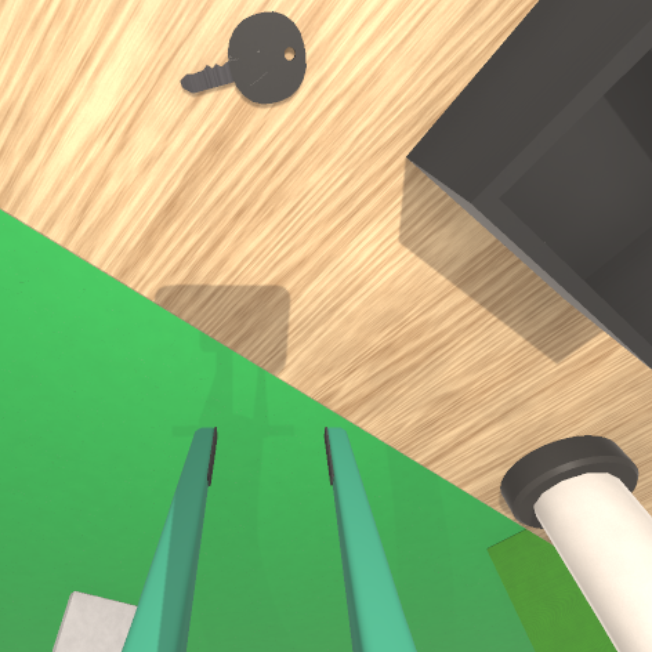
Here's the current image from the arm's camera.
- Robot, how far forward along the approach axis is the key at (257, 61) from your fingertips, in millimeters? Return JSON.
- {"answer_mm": 76}
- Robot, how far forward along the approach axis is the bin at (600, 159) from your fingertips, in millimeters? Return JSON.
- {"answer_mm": 85}
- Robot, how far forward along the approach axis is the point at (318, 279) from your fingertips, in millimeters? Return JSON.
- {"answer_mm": 81}
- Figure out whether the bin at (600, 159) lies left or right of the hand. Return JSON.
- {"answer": "right"}
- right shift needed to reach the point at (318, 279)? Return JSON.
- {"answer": true}
